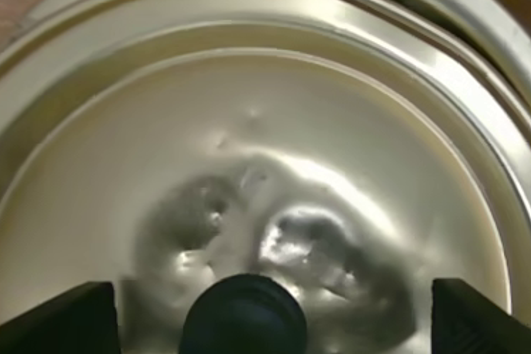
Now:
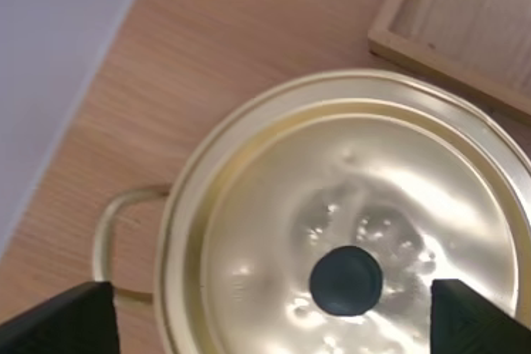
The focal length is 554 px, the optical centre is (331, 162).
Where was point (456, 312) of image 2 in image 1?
on the gripper
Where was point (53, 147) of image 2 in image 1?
out of view
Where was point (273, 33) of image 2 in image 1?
out of view
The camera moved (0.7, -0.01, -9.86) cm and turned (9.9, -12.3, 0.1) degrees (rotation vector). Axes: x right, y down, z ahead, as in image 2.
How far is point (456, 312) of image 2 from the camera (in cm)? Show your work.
Same point in image 1: it moves with the camera, so can't triangulate
Estimated depth ~ 10.0 cm
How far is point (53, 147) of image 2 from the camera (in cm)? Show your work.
Same point in image 1: out of view, so can't triangulate
Estimated depth ~ 33.3 cm
